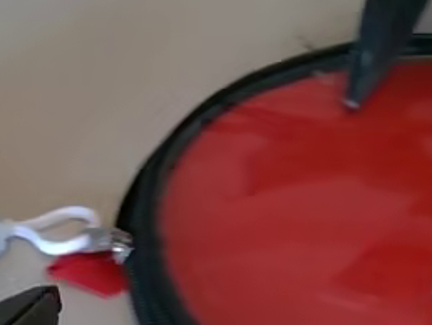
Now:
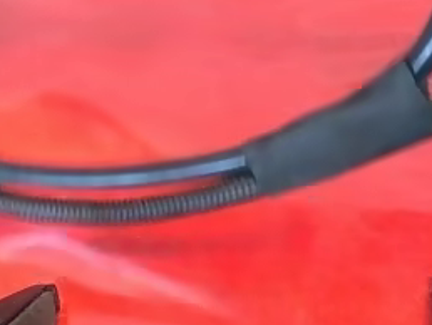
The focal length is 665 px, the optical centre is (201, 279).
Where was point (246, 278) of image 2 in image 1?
out of view
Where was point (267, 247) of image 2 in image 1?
out of view
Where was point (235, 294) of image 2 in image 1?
out of view
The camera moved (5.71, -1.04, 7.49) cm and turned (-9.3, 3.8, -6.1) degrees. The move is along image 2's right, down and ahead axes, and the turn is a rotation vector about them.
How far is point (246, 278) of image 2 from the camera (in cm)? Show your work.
Same point in image 1: out of view, so can't triangulate
Depth ~ 12.9 cm
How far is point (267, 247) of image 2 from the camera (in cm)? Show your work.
Same point in image 1: out of view, so can't triangulate
Depth ~ 13.3 cm
